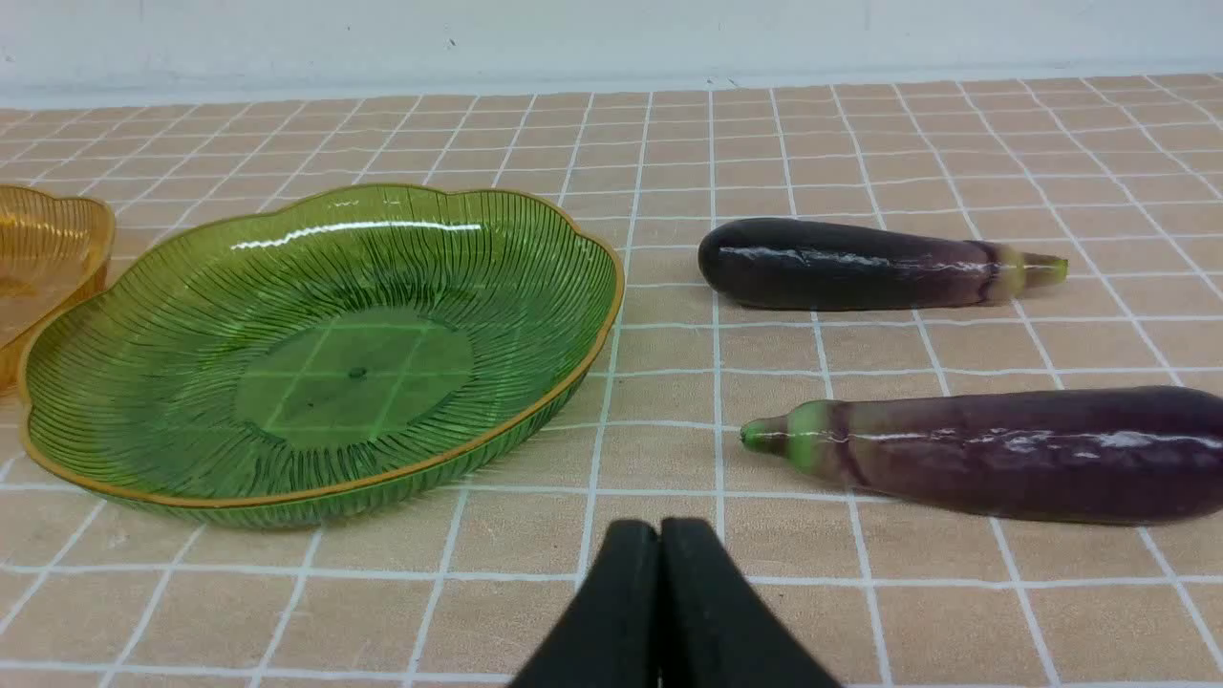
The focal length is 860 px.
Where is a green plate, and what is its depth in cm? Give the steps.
Location: (536, 421)
Edges: (22, 438), (623, 278)
Size in the image = sqrt((623 - 22)^2 + (438 - 278)^2) = 622 px
Actual size: about 24.0 cm
Depth = focal length * actual size / size in the image = 860 * 24.0 / 622 = 33.2 cm
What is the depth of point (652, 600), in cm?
9.3
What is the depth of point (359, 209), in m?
0.464
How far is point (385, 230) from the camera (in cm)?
46.3
